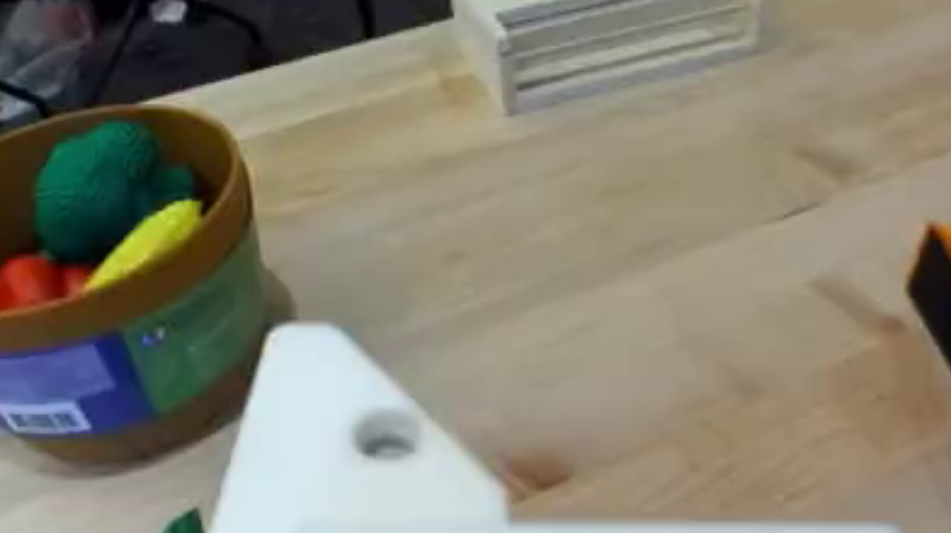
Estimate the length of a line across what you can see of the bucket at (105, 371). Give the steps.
Physical size ~ 15.5 cm
Opposite edges: (26, 130), (136, 458)
Size in pixels = sqrt((136 - 26)**2 + (458 - 130)**2) = 346 px
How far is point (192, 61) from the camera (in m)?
2.595
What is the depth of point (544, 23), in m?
0.551
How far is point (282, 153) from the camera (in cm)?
54.2
